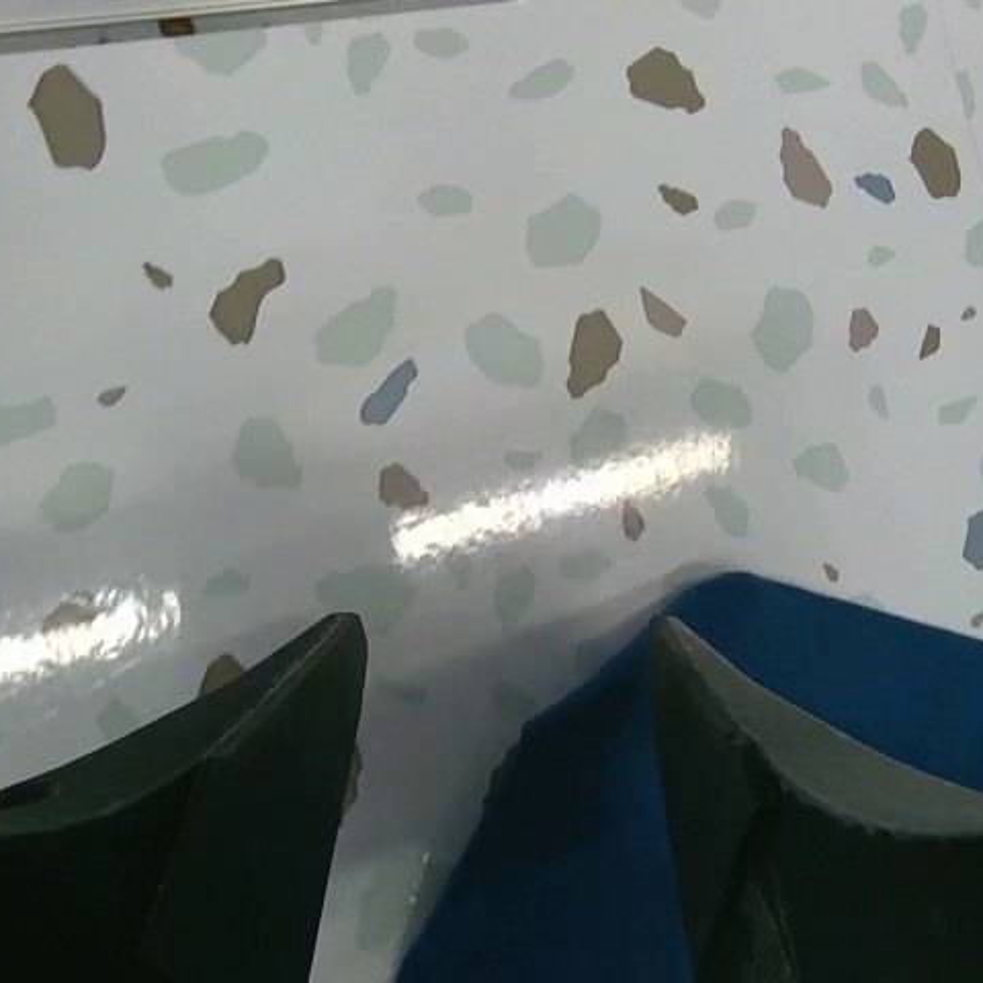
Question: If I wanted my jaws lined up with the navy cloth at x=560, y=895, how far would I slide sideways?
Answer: 1.1 centimetres to the right

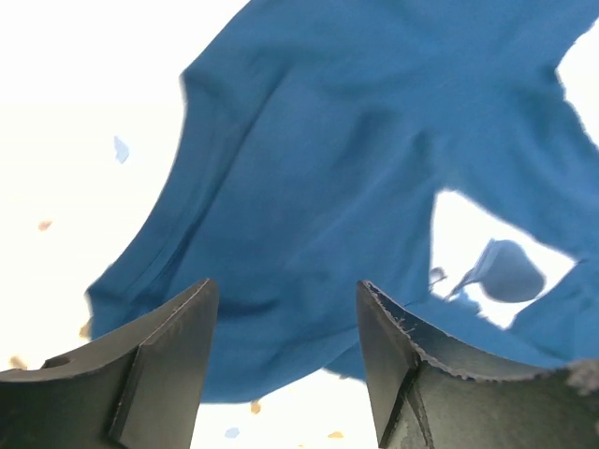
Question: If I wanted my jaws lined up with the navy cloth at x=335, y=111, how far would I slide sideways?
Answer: 2.9 centimetres to the right

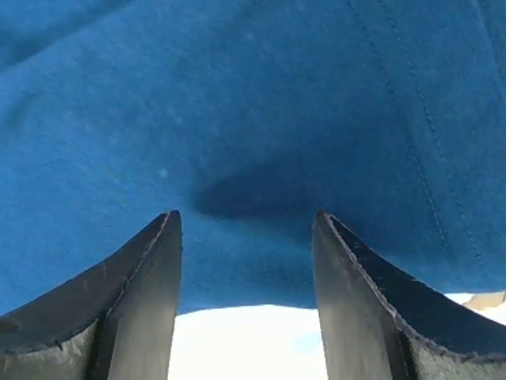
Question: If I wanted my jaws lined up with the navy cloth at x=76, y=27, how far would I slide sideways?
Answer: 4.6 centimetres to the left

